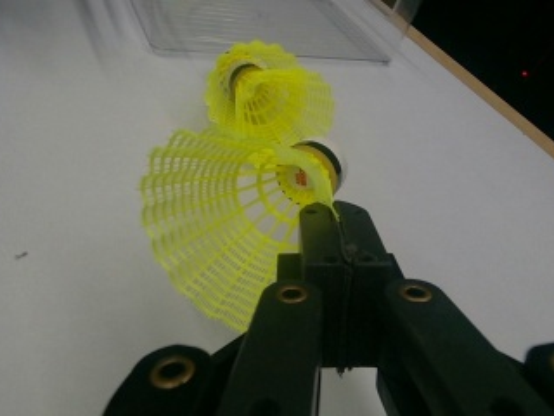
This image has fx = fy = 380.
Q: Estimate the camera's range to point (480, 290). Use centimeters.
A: 21.9
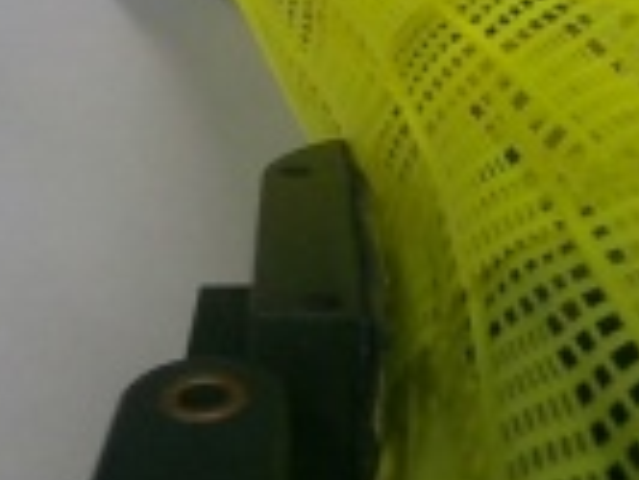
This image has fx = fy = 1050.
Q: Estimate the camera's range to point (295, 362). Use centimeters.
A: 7.5
